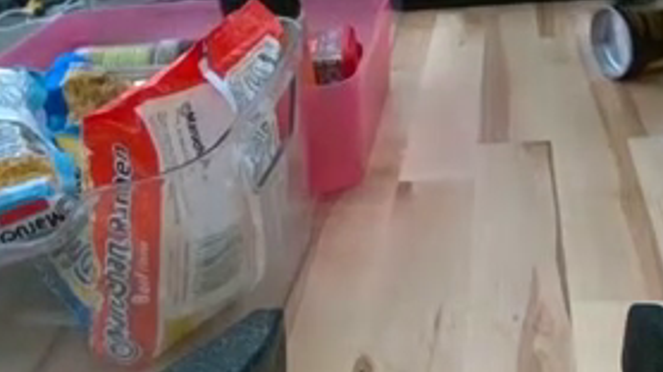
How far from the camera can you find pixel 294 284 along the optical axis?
36.7cm

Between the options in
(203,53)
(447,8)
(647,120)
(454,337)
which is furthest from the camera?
(447,8)

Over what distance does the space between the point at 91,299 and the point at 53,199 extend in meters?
0.047

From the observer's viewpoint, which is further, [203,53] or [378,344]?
[378,344]

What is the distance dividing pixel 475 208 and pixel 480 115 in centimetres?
11.6

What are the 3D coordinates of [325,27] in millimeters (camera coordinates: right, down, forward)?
(-3, -115, 565)

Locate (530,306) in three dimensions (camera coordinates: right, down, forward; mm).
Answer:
(86, 52, 327)

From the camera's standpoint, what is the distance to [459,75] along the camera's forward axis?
1.853ft

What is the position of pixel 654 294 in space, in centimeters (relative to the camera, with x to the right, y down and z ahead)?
(13.9, 4.7, 32.1)

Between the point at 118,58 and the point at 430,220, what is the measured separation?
0.185m

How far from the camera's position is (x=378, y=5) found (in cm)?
53.7

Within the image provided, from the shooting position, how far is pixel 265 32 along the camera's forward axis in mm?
328

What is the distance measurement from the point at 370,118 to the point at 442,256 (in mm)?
127

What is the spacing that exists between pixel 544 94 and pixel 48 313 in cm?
34.1

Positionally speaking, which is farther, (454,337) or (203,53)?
(454,337)

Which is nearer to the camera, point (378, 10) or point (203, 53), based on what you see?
point (203, 53)

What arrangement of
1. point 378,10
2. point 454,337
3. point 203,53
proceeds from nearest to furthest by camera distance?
point 203,53
point 454,337
point 378,10

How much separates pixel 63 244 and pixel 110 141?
0.197ft

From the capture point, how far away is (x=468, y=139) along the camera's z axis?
1.547ft

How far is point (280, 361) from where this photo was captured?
0.100 meters

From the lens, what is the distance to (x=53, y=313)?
13.21 inches

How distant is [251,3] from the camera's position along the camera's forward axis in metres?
0.334

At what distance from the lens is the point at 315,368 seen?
1.030ft
